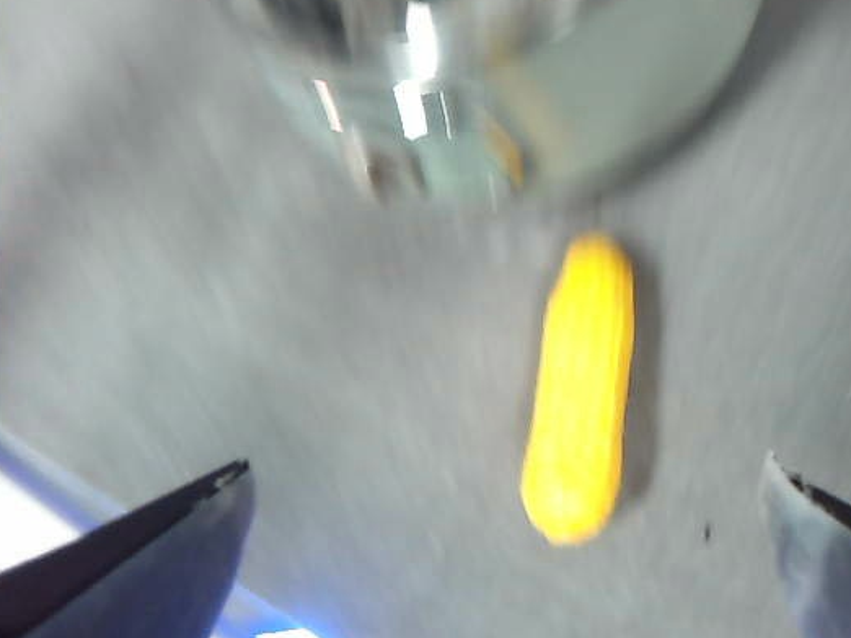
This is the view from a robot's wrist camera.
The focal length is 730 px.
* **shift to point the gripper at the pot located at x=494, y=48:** left: 1.0 cm / up: 7.4 cm
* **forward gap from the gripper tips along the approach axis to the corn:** 17.8 cm
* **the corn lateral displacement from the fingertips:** right: 2.4 cm
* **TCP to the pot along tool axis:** 16.5 cm
